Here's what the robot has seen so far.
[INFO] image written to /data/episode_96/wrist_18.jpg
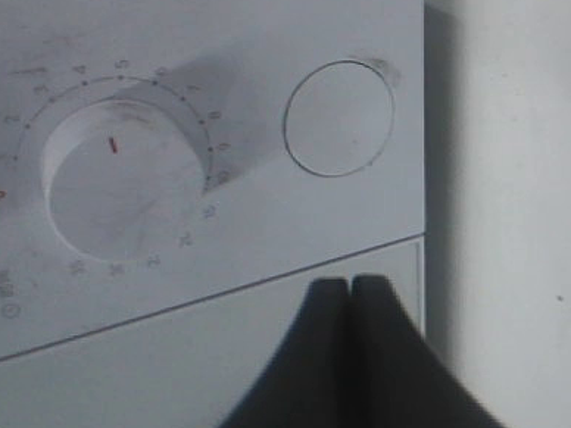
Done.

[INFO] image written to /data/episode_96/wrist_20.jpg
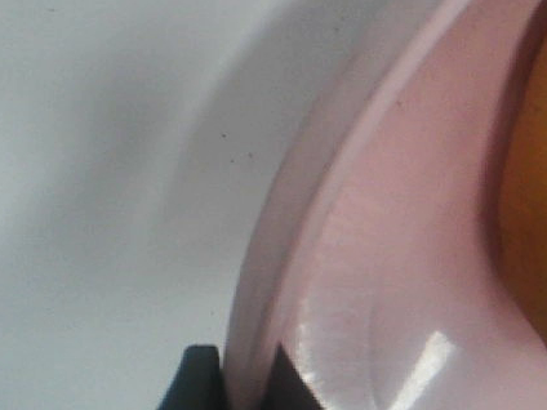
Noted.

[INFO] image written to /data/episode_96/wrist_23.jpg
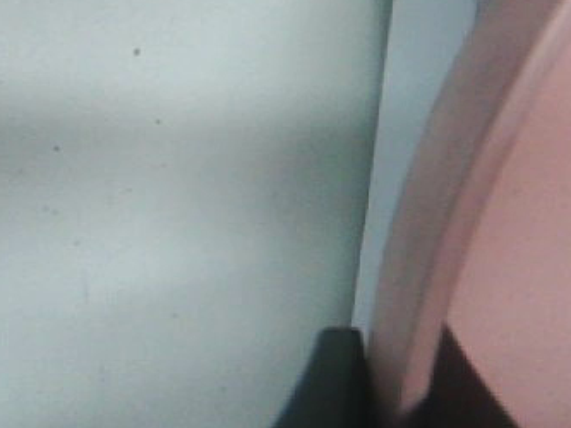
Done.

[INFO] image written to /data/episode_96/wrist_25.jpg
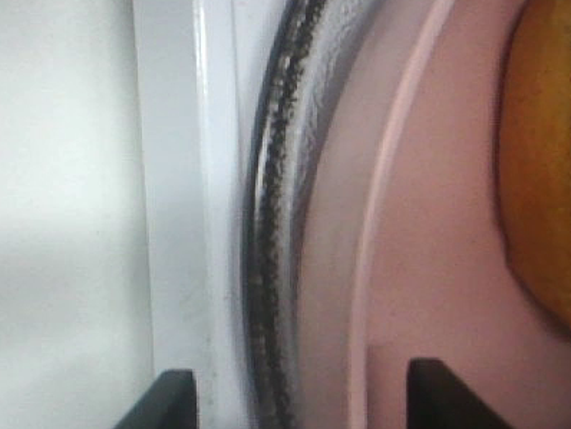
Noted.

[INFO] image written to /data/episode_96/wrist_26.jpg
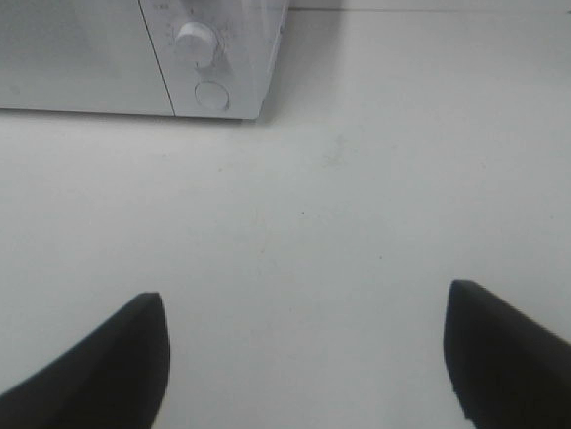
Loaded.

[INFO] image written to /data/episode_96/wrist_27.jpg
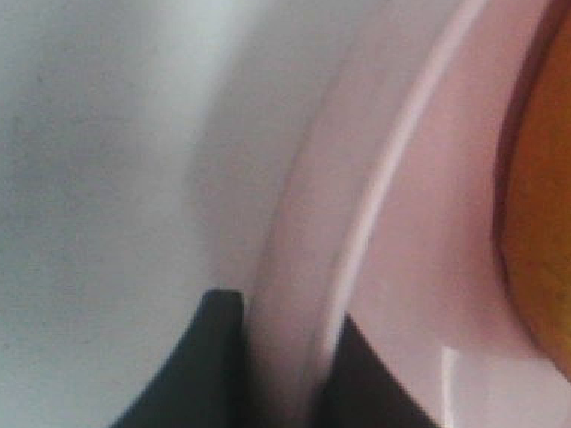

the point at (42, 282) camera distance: 147 mm
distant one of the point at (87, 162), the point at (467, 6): The point at (87, 162)
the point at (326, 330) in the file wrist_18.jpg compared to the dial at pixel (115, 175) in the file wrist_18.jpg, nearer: The point at (326, 330) in the file wrist_18.jpg
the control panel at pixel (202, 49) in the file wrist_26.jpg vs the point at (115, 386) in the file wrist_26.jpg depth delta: 339 mm
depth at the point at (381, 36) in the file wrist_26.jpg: 641 mm
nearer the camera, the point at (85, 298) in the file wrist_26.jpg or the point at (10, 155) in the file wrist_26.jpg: The point at (85, 298) in the file wrist_26.jpg
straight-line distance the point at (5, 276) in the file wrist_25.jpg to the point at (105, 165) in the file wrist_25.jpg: 34 mm
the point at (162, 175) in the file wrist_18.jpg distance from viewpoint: 181 mm
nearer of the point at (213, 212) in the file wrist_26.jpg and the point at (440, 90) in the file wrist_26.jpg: The point at (213, 212) in the file wrist_26.jpg
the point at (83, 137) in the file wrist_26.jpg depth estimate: 527 mm
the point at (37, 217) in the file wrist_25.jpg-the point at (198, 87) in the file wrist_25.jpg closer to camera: The point at (198, 87) in the file wrist_25.jpg
